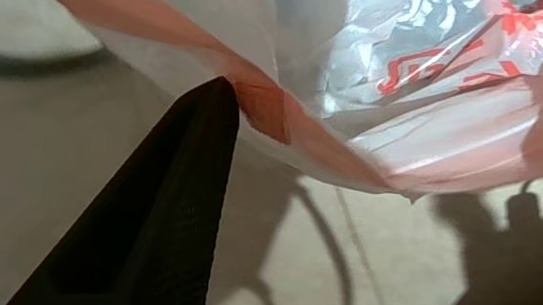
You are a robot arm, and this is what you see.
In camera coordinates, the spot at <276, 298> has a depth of 52 cm.
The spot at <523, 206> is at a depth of 48 cm.
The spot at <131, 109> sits 49 cm from the camera.
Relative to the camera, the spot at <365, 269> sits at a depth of 50 cm.
